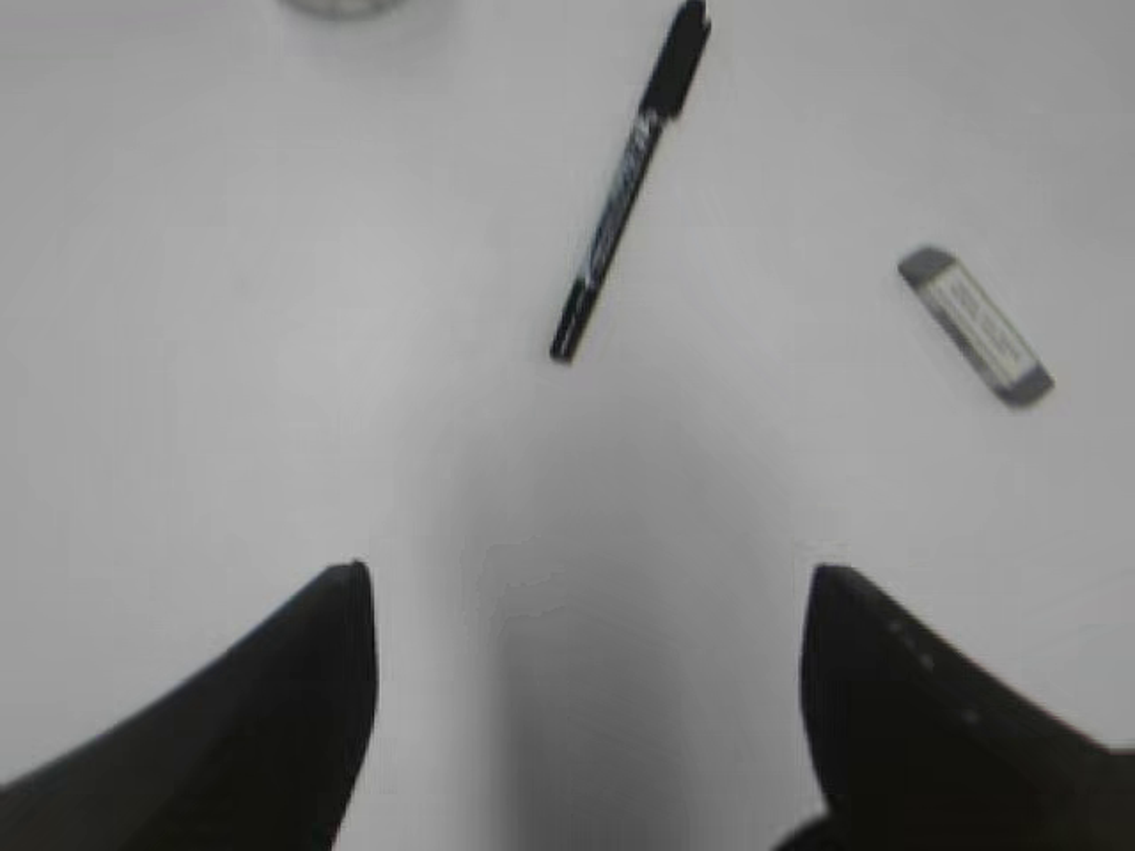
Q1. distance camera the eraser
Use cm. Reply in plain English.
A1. Looks like 29.6 cm.

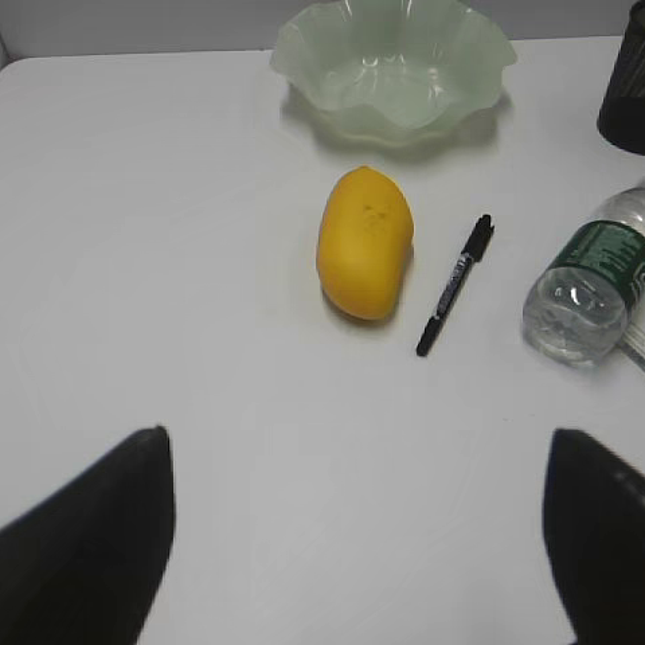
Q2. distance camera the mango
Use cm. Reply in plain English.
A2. Looks like 43.1 cm.

